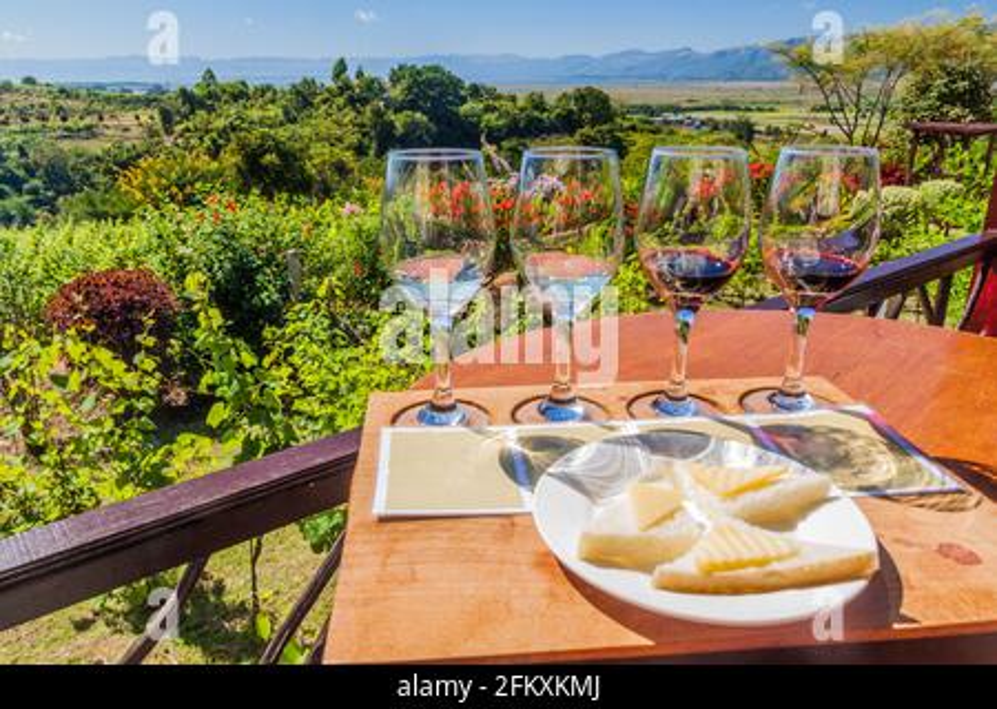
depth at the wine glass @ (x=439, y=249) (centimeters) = 69
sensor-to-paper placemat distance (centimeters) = 69
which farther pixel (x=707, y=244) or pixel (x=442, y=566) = pixel (x=707, y=244)
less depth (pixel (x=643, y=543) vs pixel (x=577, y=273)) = pixel (x=643, y=543)
